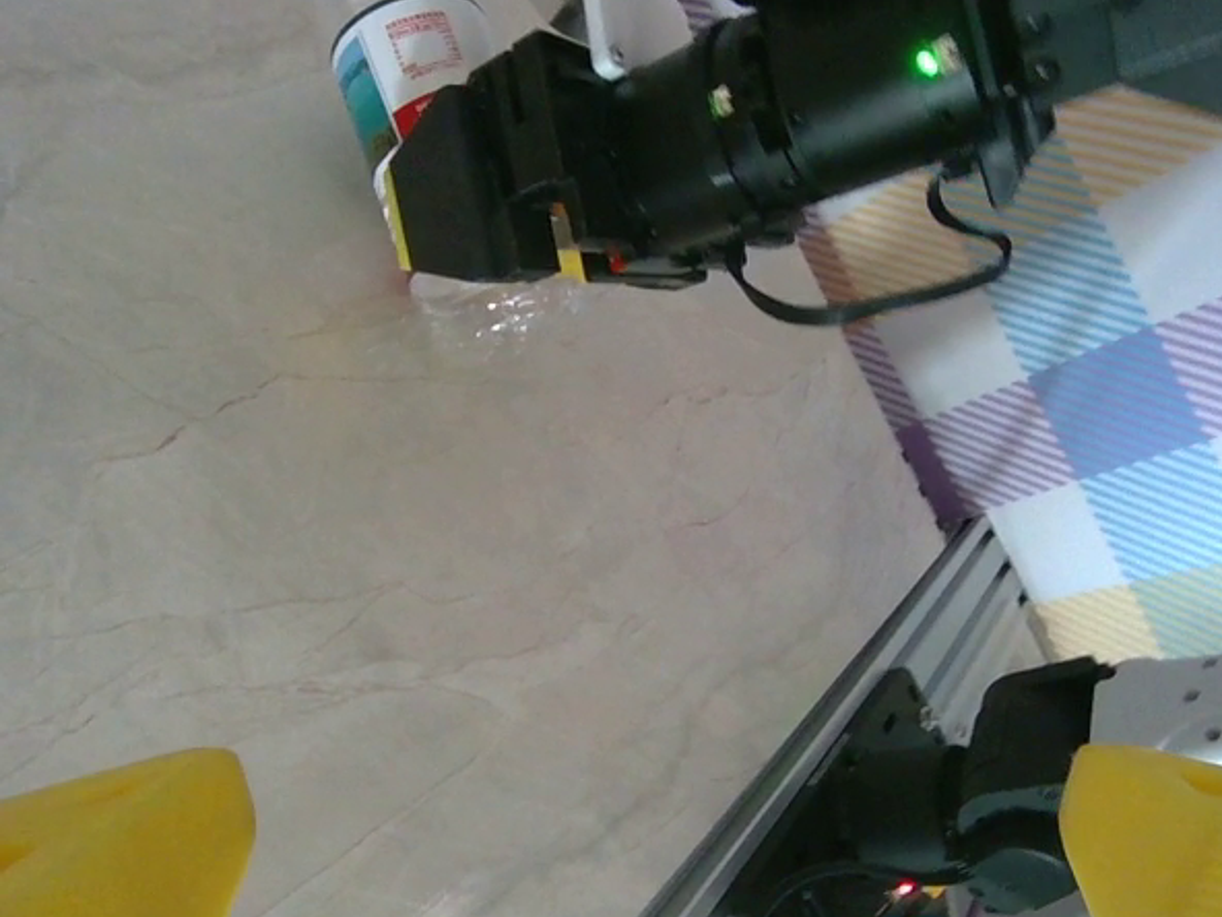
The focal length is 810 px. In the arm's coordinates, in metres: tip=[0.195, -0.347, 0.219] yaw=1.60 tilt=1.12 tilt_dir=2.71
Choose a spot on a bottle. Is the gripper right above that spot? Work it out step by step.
Bottle: at (405, 65)
Going straight down, the gripper lands at: (166, 858)
Gap right in the image: about -0.007 m, after correcting for the viewing angle (in raw pixels, the point is right of the landing spot)
Gap up in the image: about 0.250 m
Image right, in the arm's axes = (cos(yaw), sin(yaw)) = (cos(1.60), sin(1.60)) = (-0.029, 1.000)
Image up, in the arm's axes = (-sin(yaw), cos(yaw)) = (-1.000, -0.029)
Move = gap right * image right + gap up * image up = -0.007 * (-0.029, 1.000) + 0.250 * (-1.000, -0.029) = (-0.250, -0.014) m
Goal = tip + move = (0.195, -0.347) + (-0.250, -0.014) = (-0.055, -0.361) m
Distance to move = sqrt((-0.250)^2 + (-0.014)^2) = 0.250 m
Lined up (within 0.02 m)? 0.250 >= 0.02, so no
